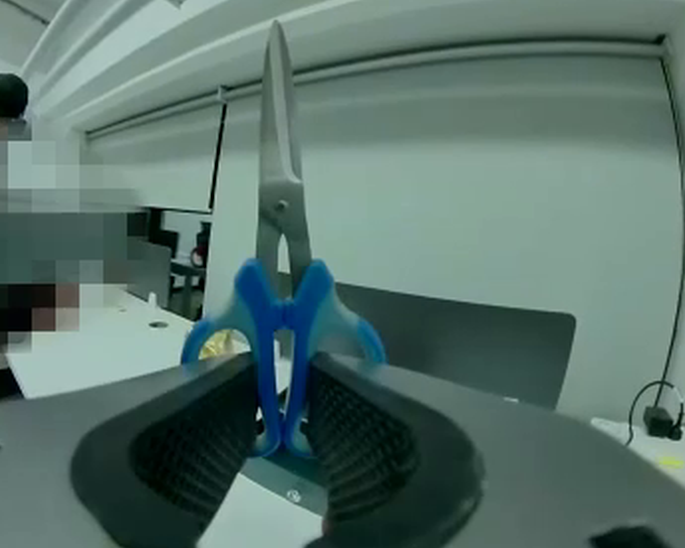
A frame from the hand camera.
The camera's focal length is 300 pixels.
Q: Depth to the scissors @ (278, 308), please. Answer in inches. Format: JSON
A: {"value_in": 4.1}
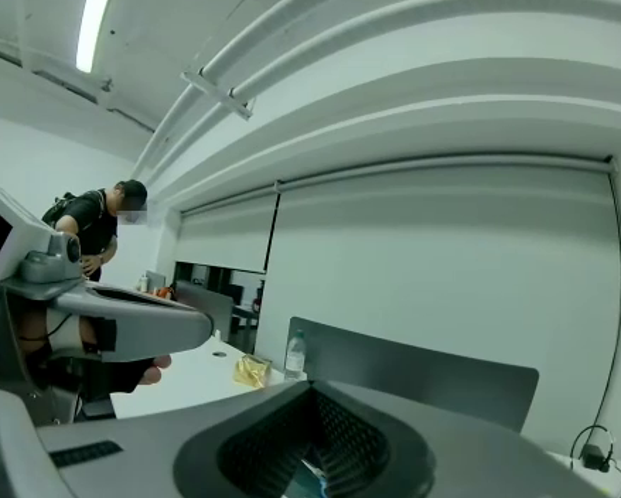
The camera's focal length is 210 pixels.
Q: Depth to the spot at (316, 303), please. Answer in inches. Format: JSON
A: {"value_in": 42.9}
